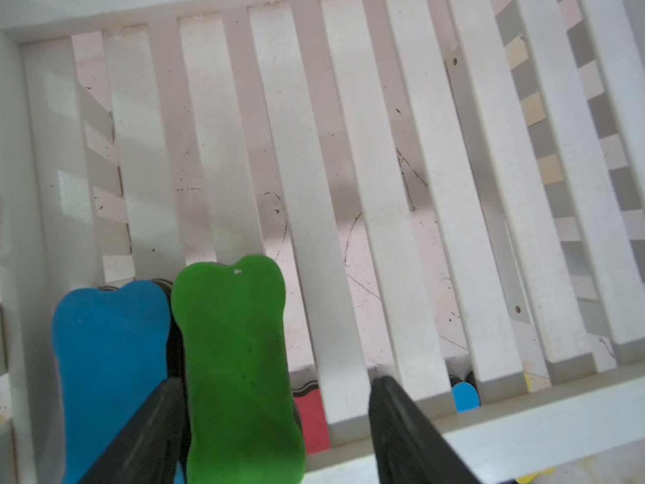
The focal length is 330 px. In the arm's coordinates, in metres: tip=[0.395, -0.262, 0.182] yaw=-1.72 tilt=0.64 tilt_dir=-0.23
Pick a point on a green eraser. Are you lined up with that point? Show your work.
Green eraser: at (248, 450)
Spot straight below the gripper: (274, 381)
Offset right in the picture ~ -0.008 m
Offset up in the picture ~ -0.019 m
Picture right, in the arm's axes = (cos(yaw), sin(yaw)) = (cos(-1.72), sin(-1.72)) = (-0.149, -0.989)
Picture up, in the arm's axes = (-sin(yaw), cos(yaw)) = (0.989, -0.149)
Move = offset right * picture right + offset up * picture up = -0.008 * (-0.149, -0.989) + (-0.019) * (0.989, -0.149) = (-0.018, 0.011) m
Target = tip + move = (0.395, -0.262) + (-0.018, 0.011) = (0.377, -0.251) m
Length of the move = sqrt((-0.018)**2 + 0.011**2) = 0.021 m
Lined up (within 0.02 m)? 0.021 >= 0.02, so no
